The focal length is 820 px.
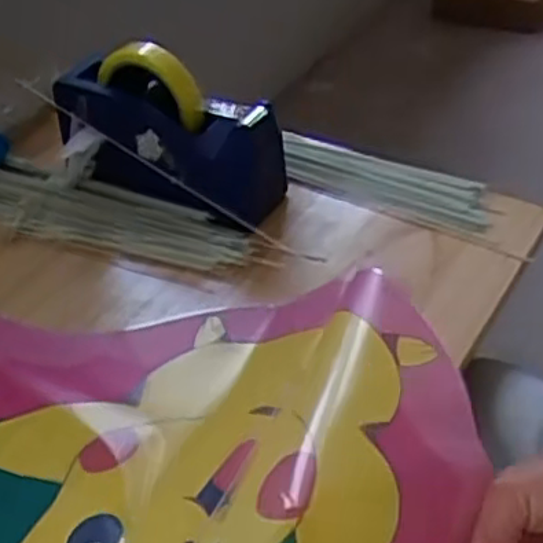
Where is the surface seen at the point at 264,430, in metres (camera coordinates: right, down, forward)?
(-0.004, 0.099, 0.510)

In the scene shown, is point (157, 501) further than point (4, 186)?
No

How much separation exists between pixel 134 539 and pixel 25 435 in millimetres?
115

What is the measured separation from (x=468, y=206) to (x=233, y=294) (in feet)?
0.697

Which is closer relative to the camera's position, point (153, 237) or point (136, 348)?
point (136, 348)

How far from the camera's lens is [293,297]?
2.054 feet

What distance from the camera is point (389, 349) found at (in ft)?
1.612

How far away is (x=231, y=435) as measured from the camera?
0.517 metres

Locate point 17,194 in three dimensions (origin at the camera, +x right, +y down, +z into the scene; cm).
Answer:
(-23.1, -7.0, 73.3)

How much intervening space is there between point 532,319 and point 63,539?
3.174 ft

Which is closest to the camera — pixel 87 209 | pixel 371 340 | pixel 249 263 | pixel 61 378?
pixel 371 340

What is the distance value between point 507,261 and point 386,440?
0.856ft

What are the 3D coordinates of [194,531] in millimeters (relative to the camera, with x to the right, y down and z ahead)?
(-44, 149, 470)

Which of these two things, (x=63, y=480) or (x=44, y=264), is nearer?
(x=63, y=480)

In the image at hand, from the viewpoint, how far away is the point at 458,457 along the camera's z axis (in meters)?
0.448

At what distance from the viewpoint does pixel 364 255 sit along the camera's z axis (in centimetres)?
67.2

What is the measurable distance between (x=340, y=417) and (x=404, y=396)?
46mm

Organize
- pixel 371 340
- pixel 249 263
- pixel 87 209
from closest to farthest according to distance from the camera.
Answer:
pixel 371 340 → pixel 249 263 → pixel 87 209

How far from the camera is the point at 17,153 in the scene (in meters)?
0.809

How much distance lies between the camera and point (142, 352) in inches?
23.87

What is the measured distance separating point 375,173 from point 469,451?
32.9cm

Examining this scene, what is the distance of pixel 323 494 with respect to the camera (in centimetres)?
41.2

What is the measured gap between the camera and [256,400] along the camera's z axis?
53.1cm
